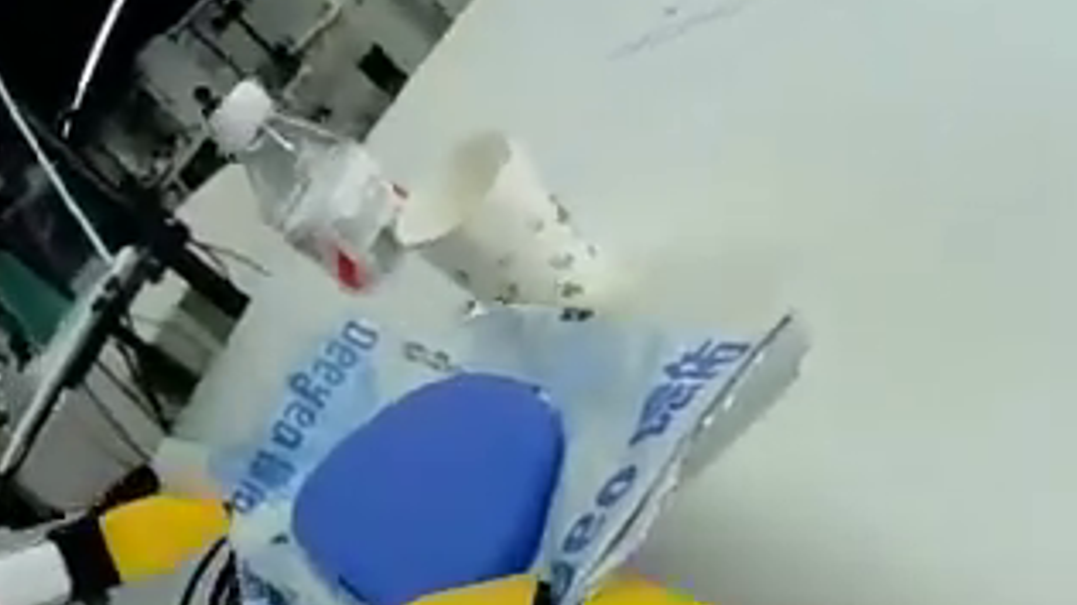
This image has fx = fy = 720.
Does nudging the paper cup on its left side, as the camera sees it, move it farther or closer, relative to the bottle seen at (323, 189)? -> Farther
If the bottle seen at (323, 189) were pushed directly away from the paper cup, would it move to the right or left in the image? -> Left
